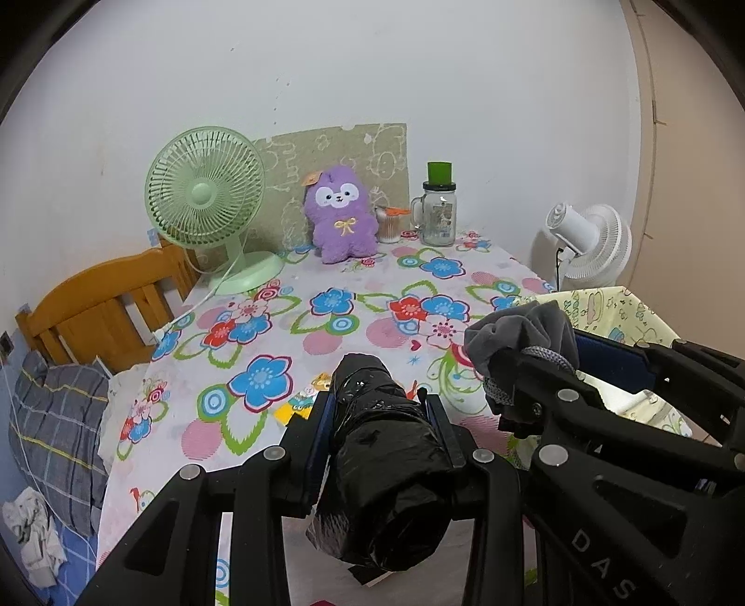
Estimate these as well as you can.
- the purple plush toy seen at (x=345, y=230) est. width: 12.0 centimeters.
